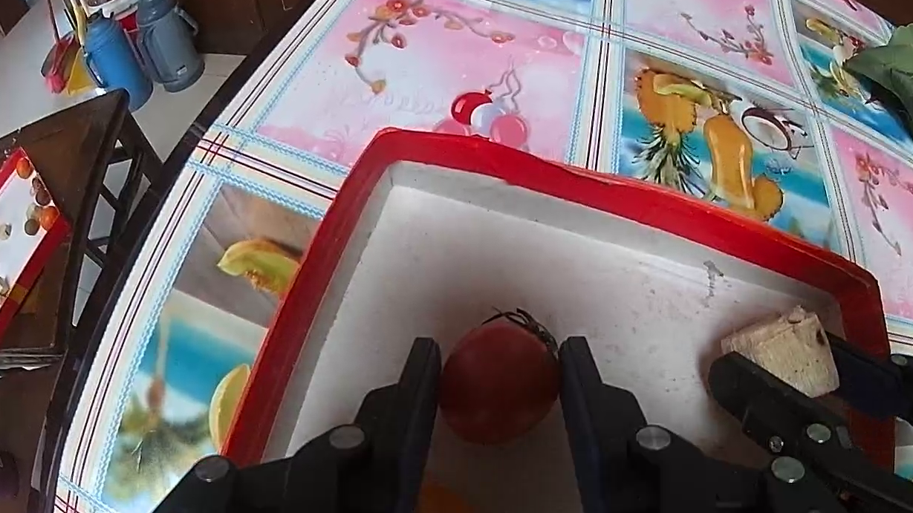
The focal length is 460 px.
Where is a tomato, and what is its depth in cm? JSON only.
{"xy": [501, 379], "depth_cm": 10.7}
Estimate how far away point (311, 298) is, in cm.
12.0
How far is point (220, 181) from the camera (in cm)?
14.4
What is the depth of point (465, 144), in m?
0.137
